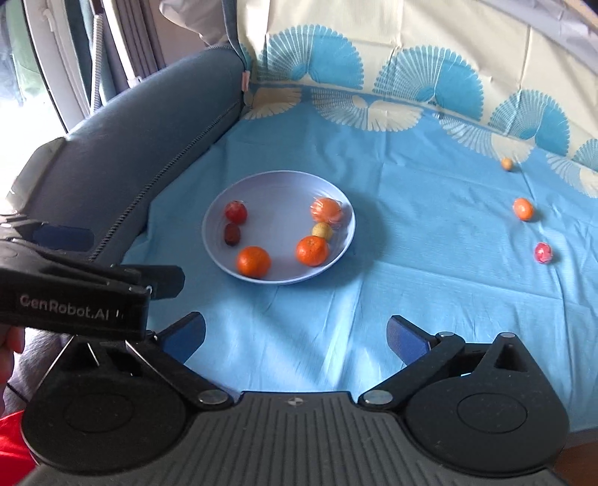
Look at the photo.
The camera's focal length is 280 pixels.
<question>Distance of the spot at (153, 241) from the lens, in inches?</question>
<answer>14 inches</answer>
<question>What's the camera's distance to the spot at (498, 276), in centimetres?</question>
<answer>31 centimetres</answer>
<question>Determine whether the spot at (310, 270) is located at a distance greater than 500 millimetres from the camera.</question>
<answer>no</answer>
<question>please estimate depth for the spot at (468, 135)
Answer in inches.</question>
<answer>20 inches</answer>
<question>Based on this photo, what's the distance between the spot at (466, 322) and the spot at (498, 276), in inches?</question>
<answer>4 inches</answer>
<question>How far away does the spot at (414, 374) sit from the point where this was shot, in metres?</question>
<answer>0.07 metres</answer>
